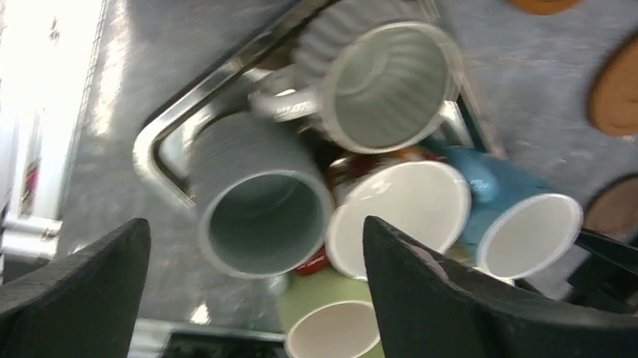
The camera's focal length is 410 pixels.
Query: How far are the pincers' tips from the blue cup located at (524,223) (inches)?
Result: 10.2
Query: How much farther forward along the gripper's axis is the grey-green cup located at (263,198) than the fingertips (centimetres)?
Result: 11.8
